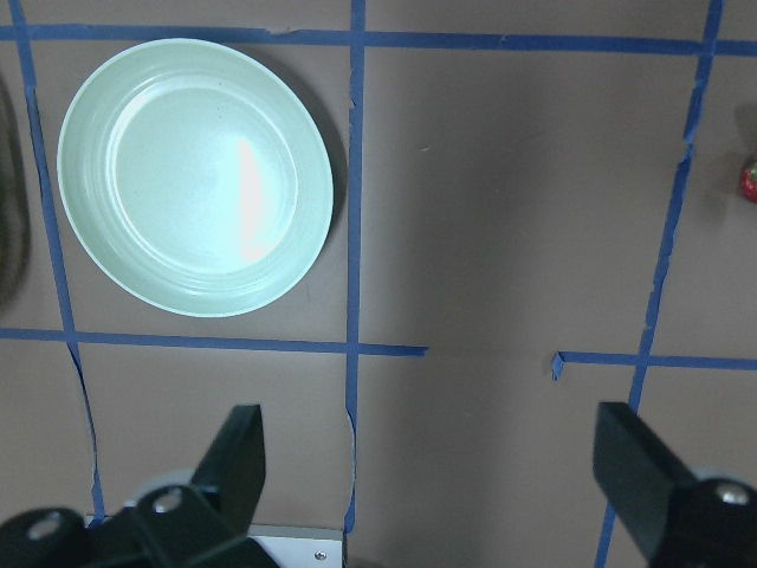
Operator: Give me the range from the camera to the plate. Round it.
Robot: 16 inches.
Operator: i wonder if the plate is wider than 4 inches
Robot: Yes.
